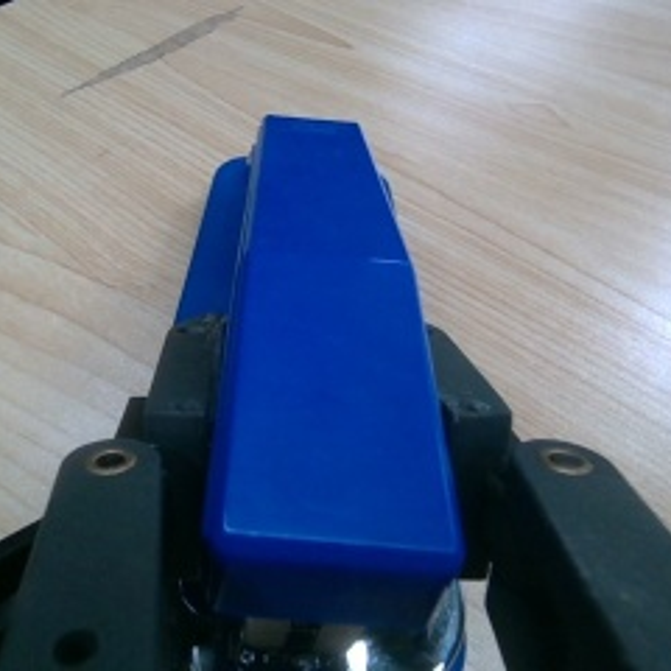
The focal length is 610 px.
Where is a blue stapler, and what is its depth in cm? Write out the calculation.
Pixel: (320, 364)
Edge pixels: (215, 408), (434, 384)
Span in the image = √((434 - 215)² + (408 - 384)²) = 220 px
Actual span ≈ 2.8 cm
Distance = focal length × actual span / span in the image = 610 × 2.8 / 220 = 7.8 cm
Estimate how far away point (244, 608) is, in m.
0.065
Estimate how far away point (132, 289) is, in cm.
15.2
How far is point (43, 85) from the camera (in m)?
0.208
